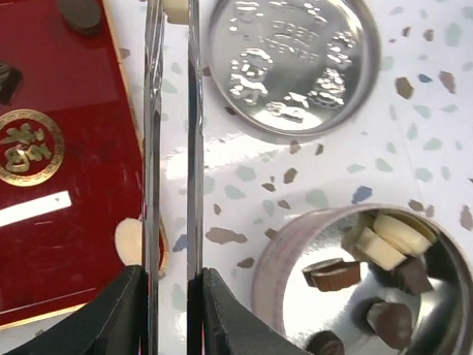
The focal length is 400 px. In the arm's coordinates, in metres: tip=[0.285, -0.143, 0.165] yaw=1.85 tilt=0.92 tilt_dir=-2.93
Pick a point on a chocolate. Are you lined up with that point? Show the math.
Chocolate: at (80, 8)
Spot straight below the gripper: (159, 256)
Gap right in the image ≈ -0.058 m
Gap up in the image ≈ 0.174 m
Image right, in the arm's axes = (cos(yaw), sin(yaw)) = (cos(1.85), sin(1.85)) = (-0.276, 0.961)
Image up, in the arm's axes = (-sin(yaw), cos(yaw)) = (-0.961, -0.276)
Move = gap right × image right + gap up × image up = -0.058 × (-0.276, 0.961) + 0.174 × (-0.961, -0.276) = (-0.151, -0.104) m
New position = tip + move = (0.285, -0.143) + (-0.151, -0.104) = (0.134, -0.247) m
Length of the move = √((-0.151)² + (-0.104)²) = 0.183 m
Lined up (within 0.02 m)? 0.183 ≥ 0.02, so no
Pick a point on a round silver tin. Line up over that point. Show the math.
Round silver tin: at (295, 41)
Spot straight below the gripper: (159, 256)
Gap right in the image ≈ 0.106 m
Gap up in the image ≈ 0.168 m
Image right, in the arm's axes = (cos(yaw), sin(yaw)) = (cos(1.85), sin(1.85)) = (-0.276, 0.961)
Image up, in the arm's axes = (-sin(yaw), cos(yaw)) = (-0.961, -0.276)
Move = gap right × image right + gap up × image up = 0.106 × (-0.276, 0.961) + 0.168 × (-0.961, -0.276) = (-0.191, 0.055) m
New position = tip + move = (0.285, -0.143) + (-0.191, 0.055) = (0.094, -0.088) m
Length of the move = √((-0.191)² + 0.055²) = 0.199 m
Lined up before the move (within 0.02 m)? 0.199 ≥ 0.02, so no
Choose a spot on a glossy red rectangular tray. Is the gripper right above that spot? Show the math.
Glossy red rectangular tray: at (6, 232)
Spot straight below the gripper: (159, 256)
Gap right in the image ≈ -0.108 m
Gap up in the image ≈ 0.018 m
Image right, in the arm's axes = (cos(yaw), sin(yaw)) = (cos(1.85), sin(1.85)) = (-0.276, 0.961)
Image up, in the arm's axes = (-sin(yaw), cos(yaw)) = (-0.961, -0.276)
Move = gap right × image right + gap up × image up = -0.108 × (-0.276, 0.961) + 0.018 × (-0.961, -0.276) = (0.013, -0.109) m
New position = tip + move = (0.285, -0.143) + (0.013, -0.109) = (0.298, -0.252) m
Length of the move = √(0.013² + (-0.109)²) = 0.110 m
Lined up (within 0.02 m)? 0.110 ≥ 0.02, so no
